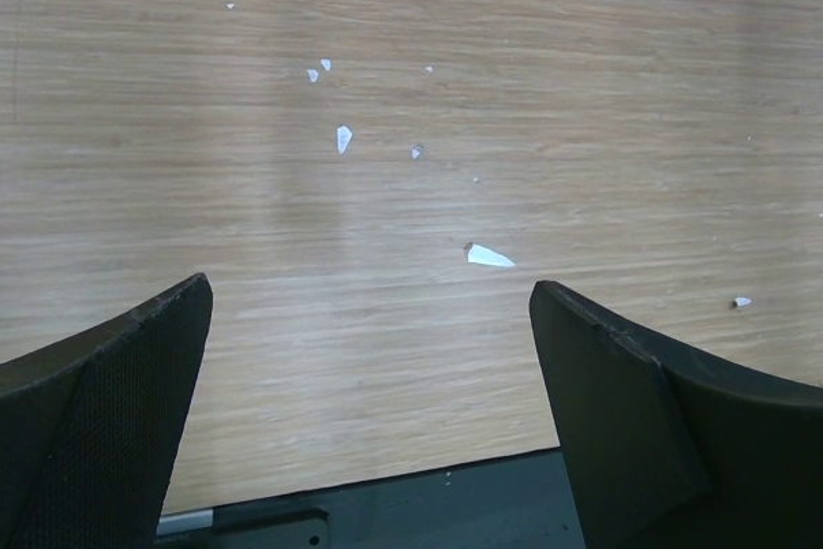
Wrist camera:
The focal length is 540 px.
Q1. The small paper scrap at column 478, row 254: still ahead of the fingertips after they advance 30 centimeters in the direction they face? Answer in JSON.
A1. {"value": false}

Q2. If I wanted my jaws lined up with the small paper scrap at column 478, row 254, how far would I slide sideways, in cm? Answer in JSON. Use signs: + is left.
A2. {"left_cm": -6.5}

